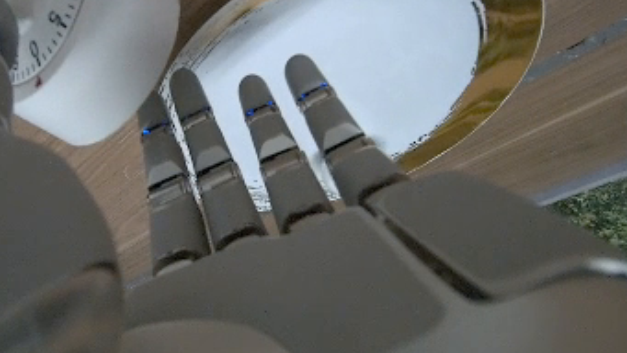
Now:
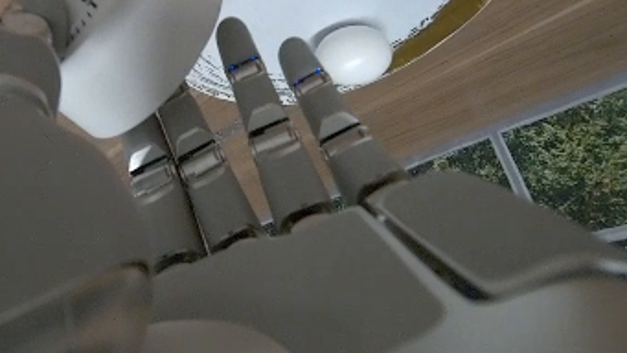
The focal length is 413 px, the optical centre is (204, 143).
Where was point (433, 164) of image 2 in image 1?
hidden
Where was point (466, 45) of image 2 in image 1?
[460, 152]
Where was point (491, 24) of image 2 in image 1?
[483, 135]
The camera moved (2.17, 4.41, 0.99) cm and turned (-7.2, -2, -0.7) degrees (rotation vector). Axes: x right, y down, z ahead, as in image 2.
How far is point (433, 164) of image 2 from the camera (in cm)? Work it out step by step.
In image 1: hidden, so can't triangulate
Depth by eye ≈ 55.6 cm
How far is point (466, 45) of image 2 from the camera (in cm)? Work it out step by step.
In image 1: (460, 152)
Lens distortion: small, but non-square pixels can throw off triangulation
Depth by eye ≈ 37.3 cm
